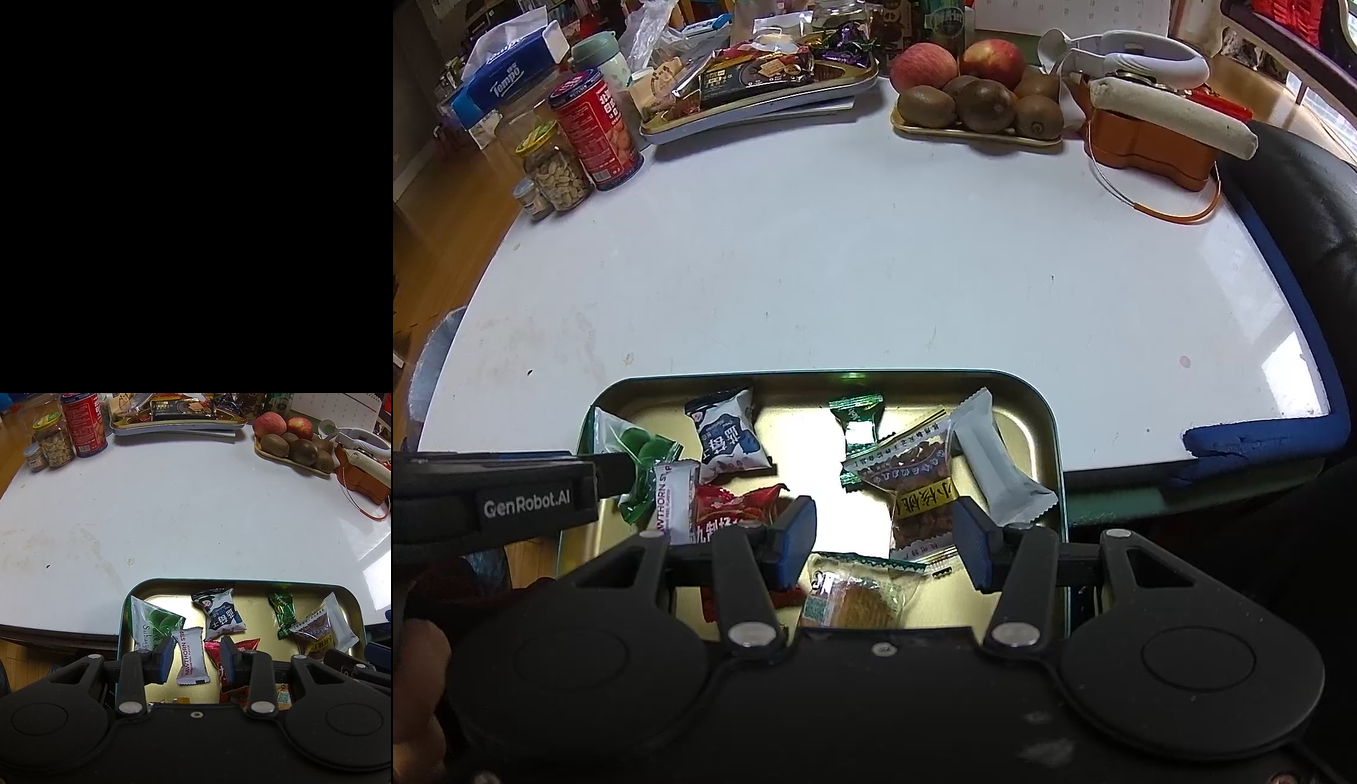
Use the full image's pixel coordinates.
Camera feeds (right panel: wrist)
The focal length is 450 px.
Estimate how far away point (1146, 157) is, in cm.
37.4
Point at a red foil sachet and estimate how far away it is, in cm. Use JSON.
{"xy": [736, 504], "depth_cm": 24.4}
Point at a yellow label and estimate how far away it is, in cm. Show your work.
Pixel: (918, 492)
Opposite edges: (893, 510), (955, 488)
Span in pixels = √((955 − 893)² + (510 − 488)²) = 66 px
True span ≈ 3.4 cm
Depth = focal length × true span ÷ span in pixels = 450 × 3.4 ÷ 66 = 23.2 cm
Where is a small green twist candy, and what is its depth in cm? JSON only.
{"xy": [860, 422], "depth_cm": 27.6}
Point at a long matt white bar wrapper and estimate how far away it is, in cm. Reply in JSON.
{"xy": [995, 465], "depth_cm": 24.0}
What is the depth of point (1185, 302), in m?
0.312
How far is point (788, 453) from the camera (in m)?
0.278
